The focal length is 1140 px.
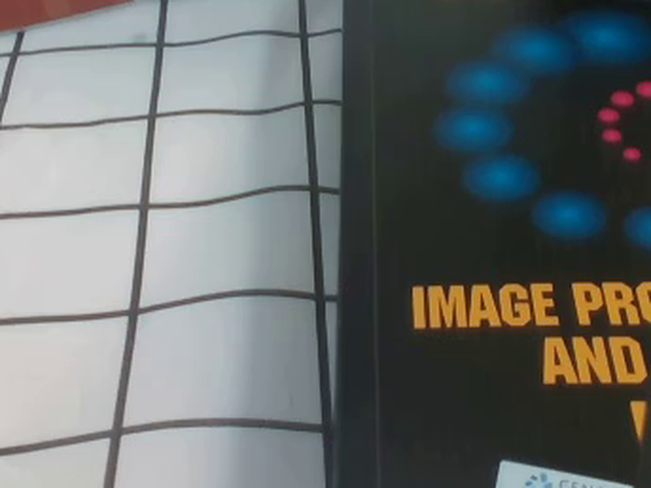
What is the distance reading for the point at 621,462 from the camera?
0.211m

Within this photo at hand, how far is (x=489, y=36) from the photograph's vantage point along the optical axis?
1.005ft

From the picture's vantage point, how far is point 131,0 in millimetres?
381

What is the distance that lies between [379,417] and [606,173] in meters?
0.086

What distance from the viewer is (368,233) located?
25.7cm

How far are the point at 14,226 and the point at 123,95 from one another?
0.198ft

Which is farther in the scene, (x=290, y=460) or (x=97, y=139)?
(x=97, y=139)

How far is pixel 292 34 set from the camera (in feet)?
1.192

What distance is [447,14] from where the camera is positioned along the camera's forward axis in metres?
0.316

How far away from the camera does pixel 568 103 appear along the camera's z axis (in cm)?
28.5

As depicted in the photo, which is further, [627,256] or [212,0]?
[212,0]

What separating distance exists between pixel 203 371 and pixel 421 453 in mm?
71

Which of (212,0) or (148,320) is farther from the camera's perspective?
(212,0)

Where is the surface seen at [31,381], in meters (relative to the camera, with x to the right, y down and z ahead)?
(-0.069, 0.032, 0.268)

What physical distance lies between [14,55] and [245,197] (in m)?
0.105

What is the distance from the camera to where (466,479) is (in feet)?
0.688

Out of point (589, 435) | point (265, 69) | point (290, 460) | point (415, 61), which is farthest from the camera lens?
point (265, 69)

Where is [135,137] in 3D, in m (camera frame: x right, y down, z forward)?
(-0.055, -0.031, 0.330)

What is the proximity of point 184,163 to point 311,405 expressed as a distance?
0.093 m

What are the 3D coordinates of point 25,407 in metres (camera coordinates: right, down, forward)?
(-0.068, 0.037, 0.263)

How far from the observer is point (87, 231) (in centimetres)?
30.3

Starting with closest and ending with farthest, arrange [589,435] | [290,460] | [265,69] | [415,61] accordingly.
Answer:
[589,435] < [290,460] < [415,61] < [265,69]
